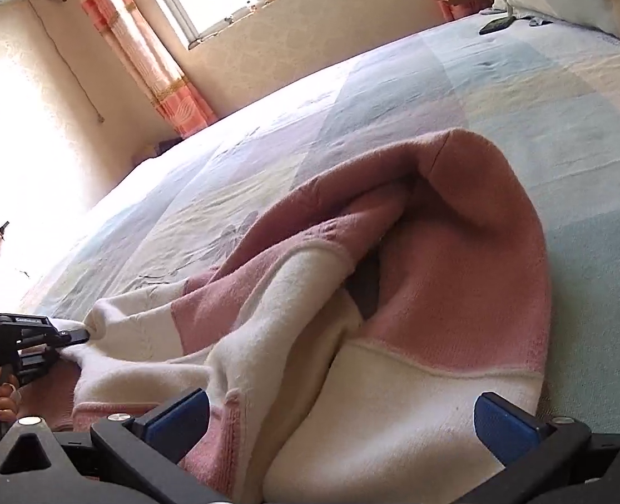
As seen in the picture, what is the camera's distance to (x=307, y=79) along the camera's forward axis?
1.466m

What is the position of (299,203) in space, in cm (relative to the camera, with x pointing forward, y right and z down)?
(33.1, -0.8, -3.9)

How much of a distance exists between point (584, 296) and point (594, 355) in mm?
44

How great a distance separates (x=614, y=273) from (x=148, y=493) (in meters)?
0.258

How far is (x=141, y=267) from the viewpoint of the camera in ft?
2.064

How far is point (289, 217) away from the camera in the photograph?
1.101 ft

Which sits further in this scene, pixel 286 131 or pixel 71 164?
pixel 71 164

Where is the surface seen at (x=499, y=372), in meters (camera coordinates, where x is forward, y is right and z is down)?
(0.187, 0.095, 0.059)

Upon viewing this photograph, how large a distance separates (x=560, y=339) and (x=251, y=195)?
505mm

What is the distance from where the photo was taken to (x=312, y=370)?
23.2 cm

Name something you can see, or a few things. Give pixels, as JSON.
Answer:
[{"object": "sweater", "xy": [358, 271]}]

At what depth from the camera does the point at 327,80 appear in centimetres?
122.6

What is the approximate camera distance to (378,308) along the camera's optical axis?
0.897 ft

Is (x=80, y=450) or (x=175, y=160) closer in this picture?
(x=80, y=450)

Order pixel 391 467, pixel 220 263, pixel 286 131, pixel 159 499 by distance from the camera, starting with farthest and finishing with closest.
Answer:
pixel 286 131 → pixel 220 263 → pixel 391 467 → pixel 159 499

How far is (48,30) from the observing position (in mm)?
2226

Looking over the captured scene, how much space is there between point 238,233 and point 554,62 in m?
0.539

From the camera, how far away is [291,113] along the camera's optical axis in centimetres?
98.0
